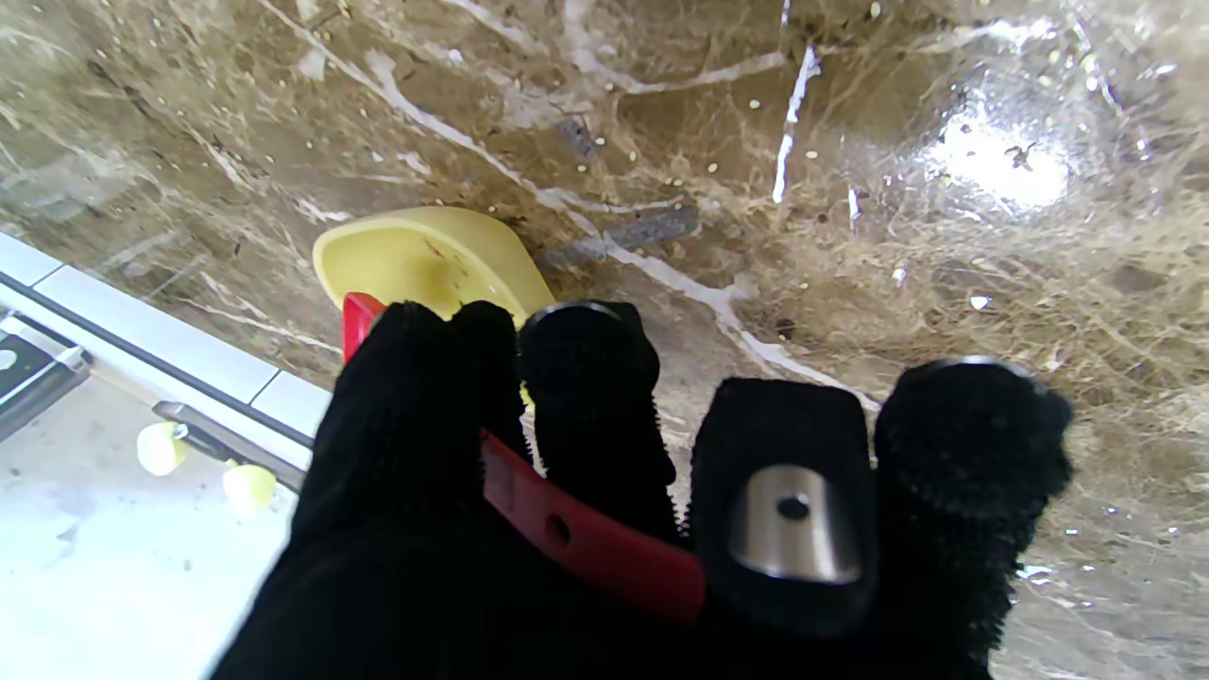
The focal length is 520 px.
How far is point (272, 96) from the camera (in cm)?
19.6
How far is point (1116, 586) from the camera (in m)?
0.229
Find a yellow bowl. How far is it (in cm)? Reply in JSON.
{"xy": [468, 256], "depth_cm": 17.2}
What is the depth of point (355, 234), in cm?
17.9
